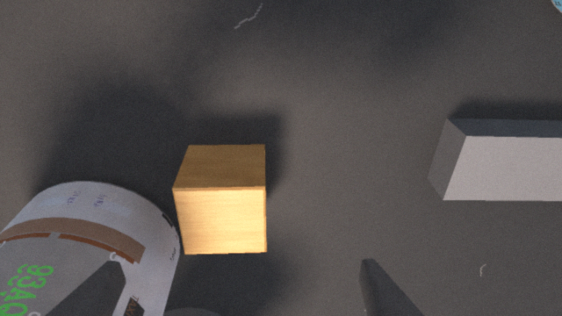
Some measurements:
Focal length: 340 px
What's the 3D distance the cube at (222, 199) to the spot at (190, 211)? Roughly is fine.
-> 13 mm.
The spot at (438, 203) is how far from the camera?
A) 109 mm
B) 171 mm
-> B)
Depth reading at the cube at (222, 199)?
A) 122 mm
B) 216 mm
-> A)
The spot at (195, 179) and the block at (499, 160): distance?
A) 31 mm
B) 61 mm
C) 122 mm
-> C)
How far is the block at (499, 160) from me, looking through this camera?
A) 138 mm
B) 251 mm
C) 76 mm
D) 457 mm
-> A)
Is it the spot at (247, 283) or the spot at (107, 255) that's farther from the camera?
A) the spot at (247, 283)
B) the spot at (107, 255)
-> A)
